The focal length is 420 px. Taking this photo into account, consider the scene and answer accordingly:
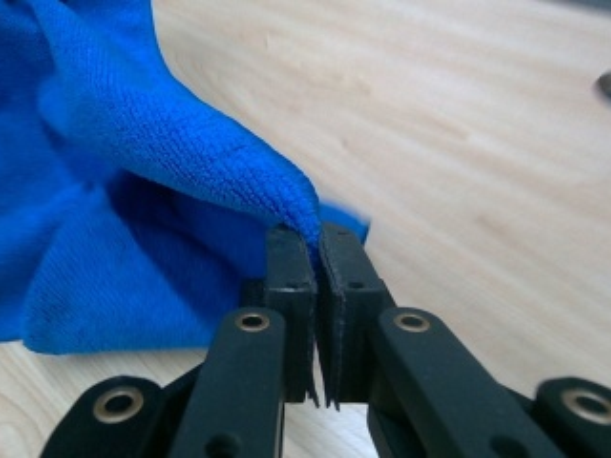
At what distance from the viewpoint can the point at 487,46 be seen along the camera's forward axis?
32.1cm

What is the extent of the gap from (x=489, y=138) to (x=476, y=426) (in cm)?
24.4

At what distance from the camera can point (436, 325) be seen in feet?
0.23

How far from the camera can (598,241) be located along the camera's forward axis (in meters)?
0.22

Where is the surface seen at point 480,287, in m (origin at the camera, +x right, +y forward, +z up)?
(0.082, 0.202, -0.027)

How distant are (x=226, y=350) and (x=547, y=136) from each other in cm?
26.4

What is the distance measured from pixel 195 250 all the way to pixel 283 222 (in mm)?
111

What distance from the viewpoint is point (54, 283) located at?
0.18 meters

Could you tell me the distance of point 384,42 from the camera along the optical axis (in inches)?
12.93

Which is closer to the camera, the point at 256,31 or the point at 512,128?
the point at 512,128

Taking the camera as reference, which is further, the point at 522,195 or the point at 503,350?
the point at 522,195

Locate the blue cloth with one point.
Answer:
(125, 180)

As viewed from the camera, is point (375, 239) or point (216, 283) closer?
point (216, 283)

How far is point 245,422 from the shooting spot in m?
0.05

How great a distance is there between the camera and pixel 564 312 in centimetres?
19.5

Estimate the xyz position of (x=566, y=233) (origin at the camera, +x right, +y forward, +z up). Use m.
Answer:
(0.131, 0.220, -0.002)

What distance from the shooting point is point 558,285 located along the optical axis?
20.2 cm

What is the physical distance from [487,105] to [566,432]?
0.867ft
